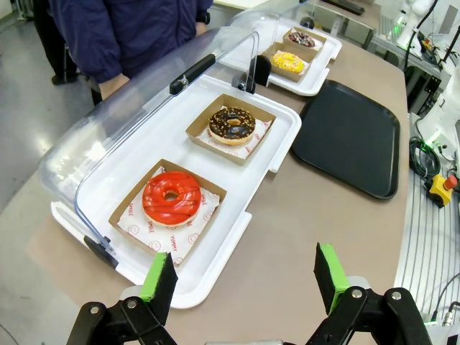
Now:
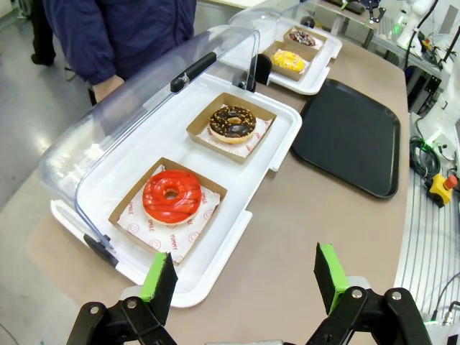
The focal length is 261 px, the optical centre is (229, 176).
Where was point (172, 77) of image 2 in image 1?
[172, 79]
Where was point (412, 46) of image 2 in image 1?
[412, 46]
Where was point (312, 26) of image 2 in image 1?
[311, 27]
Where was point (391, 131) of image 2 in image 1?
[391, 131]
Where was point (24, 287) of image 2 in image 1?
[25, 289]
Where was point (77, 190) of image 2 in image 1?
[77, 192]
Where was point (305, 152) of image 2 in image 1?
[305, 153]
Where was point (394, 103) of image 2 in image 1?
[394, 103]
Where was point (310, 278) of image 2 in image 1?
[309, 278]
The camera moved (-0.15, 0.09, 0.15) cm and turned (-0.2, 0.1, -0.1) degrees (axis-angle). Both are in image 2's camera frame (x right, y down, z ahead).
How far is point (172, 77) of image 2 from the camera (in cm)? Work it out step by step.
Same point in image 1: (172, 79)
Lens distortion: too large to triangulate
Estimated depth: about 30.2 cm
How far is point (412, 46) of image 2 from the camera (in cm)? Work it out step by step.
Same point in image 1: (412, 46)
Lens distortion: too large to triangulate
Estimated depth: about 136.0 cm
